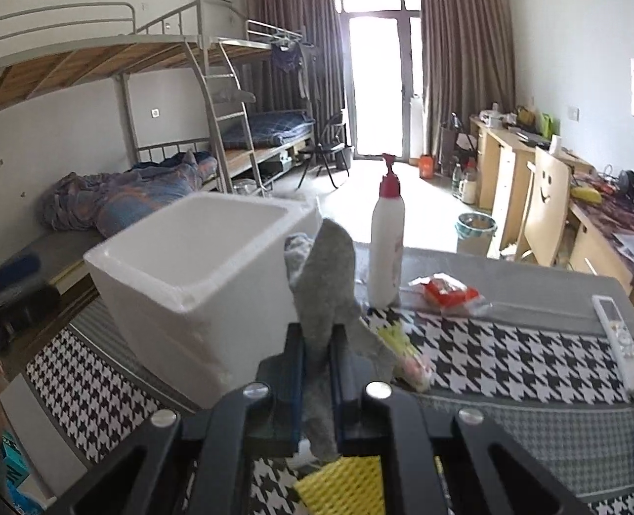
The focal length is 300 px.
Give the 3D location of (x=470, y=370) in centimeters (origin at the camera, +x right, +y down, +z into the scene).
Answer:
(16.9, 12.4, 28.7)

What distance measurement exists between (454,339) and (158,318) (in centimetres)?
31.4

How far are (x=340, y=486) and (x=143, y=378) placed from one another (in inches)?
10.01

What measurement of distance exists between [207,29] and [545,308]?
3.902 m

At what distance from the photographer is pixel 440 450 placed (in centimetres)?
6.2

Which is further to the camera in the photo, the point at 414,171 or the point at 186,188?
the point at 414,171

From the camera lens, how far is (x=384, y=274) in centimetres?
36.2

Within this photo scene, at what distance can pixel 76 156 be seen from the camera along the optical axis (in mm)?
1691

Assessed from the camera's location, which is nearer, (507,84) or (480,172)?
(480,172)

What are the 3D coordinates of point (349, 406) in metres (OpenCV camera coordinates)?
(0.009, 0.041, 0.076)

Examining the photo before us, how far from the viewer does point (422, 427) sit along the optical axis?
61 millimetres

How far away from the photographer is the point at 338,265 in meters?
0.110

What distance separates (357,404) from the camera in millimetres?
77

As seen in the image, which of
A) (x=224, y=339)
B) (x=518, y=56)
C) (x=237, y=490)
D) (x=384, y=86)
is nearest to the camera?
(x=237, y=490)

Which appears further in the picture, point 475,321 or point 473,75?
point 473,75

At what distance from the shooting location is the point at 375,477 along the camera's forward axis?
19.4 centimetres

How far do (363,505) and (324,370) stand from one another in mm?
166

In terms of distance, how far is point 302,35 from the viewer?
296.7cm

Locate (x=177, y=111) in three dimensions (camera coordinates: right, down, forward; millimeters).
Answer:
(-1431, -1490, 2611)

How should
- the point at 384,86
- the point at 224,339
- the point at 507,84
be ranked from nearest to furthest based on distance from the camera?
the point at 224,339 → the point at 507,84 → the point at 384,86

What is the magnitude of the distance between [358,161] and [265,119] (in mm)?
1308

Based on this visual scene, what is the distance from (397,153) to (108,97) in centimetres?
332.8

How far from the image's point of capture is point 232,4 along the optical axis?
2.737 m
